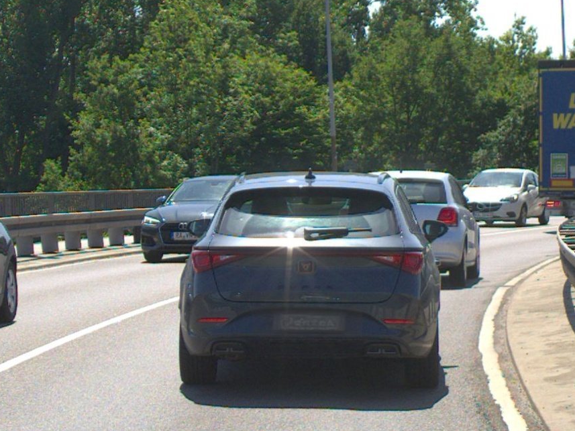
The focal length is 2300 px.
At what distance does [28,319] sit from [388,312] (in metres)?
8.66

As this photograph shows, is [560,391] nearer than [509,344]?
Yes

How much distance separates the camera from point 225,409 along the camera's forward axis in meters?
14.1

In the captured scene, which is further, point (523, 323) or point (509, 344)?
point (523, 323)

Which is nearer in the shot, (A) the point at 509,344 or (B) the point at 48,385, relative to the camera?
(B) the point at 48,385

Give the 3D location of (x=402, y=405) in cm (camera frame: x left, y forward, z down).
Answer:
(-73, 1453, 119)

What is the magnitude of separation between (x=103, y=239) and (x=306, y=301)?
84.4 ft

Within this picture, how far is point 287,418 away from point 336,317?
2.57ft

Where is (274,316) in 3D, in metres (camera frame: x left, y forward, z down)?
(0.08, 14.19, 0.62)

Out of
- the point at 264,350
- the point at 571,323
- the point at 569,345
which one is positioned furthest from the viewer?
the point at 571,323

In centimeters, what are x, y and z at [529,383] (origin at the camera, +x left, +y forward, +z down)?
(-161, 1535, 110)

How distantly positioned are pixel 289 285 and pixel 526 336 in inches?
214

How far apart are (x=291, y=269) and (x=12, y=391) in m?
2.21

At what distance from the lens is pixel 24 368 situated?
16835 millimetres

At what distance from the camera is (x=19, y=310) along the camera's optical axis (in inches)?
927

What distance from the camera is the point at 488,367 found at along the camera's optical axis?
661 inches

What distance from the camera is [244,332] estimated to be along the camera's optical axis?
1426 centimetres

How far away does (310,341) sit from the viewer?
1419 centimetres

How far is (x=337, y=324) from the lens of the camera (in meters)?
14.3

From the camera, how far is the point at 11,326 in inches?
842

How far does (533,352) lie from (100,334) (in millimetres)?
4354

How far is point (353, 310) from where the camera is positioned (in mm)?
14149

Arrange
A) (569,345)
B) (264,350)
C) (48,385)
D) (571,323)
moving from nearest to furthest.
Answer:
(264,350) → (48,385) → (569,345) → (571,323)
